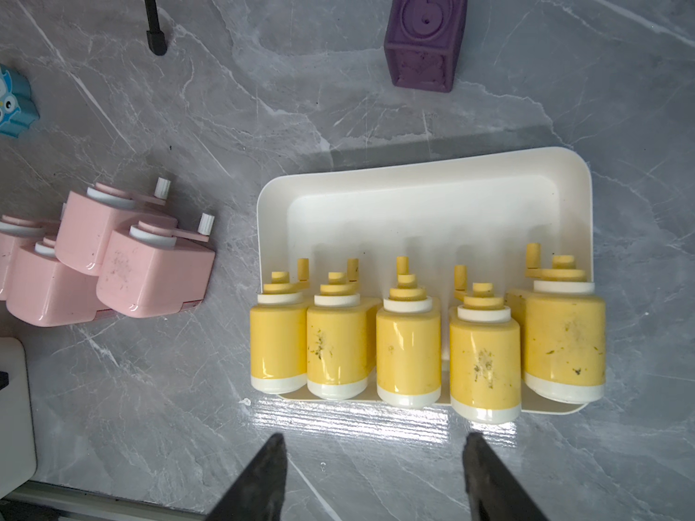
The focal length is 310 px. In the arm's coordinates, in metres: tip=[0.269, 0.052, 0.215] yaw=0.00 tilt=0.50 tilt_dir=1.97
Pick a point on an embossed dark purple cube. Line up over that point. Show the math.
Embossed dark purple cube: at (424, 34)
Going straight down, the gripper lands at: (413, 353)
Error right in the picture ≈ 0.003 m
Error up in the picture ≈ 0.219 m
Picture right, in the arm's axes = (cos(yaw), sin(yaw)) = (cos(0.00), sin(0.00)) = (1.000, 0.000)
Picture up, in the arm's axes = (-sin(yaw), cos(yaw)) = (0.000, 1.000)
Move = error right * picture right + error up * picture up = 0.003 * (1.000, 0.000) + 0.219 * (0.000, 1.000) = (0.003, 0.219) m
Target = tip + move = (0.269, 0.052) + (0.003, 0.219) = (0.272, 0.271) m
Length of the move = sqrt(0.003^2 + 0.219^2) = 0.219 m
Lined up to begin with (within 0.02 m)? 0.219 >= 0.02, so no
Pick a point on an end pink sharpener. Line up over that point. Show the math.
End pink sharpener: at (157, 267)
Going straight down, the gripper lands at: (413, 353)
Error right in the picture ≈ -0.221 m
Error up in the picture ≈ 0.052 m
Picture right, in the arm's axes = (cos(yaw), sin(yaw)) = (cos(0.00), sin(0.00)) = (1.000, 0.000)
Picture up, in the arm's axes = (-sin(yaw), cos(yaw)) = (0.000, 1.000)
Move = error right * picture right + error up * picture up = -0.221 * (1.000, 0.000) + 0.052 * (0.000, 1.000) = (-0.221, 0.052) m
Target = tip + move = (0.269, 0.052) + (-0.221, 0.052) = (0.048, 0.104) m
Length of the move = sqrt((-0.221)^2 + 0.052^2) = 0.227 m
Lined up to begin with (within 0.02 m)? 0.227 >= 0.02, so no
